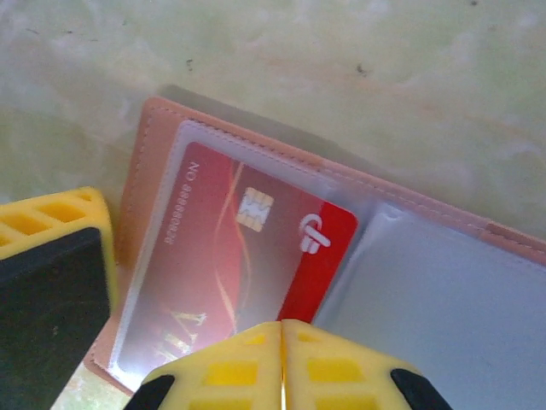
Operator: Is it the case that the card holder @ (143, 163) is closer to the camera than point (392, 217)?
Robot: no
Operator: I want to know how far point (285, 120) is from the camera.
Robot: 9.9 centimetres
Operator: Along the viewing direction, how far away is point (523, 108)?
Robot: 8.1 centimetres
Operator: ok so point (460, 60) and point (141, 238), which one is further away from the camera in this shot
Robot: point (141, 238)
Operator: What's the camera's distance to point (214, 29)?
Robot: 10.2 centimetres
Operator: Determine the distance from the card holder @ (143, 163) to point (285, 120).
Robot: 5.0 centimetres
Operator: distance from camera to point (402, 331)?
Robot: 9.1 centimetres
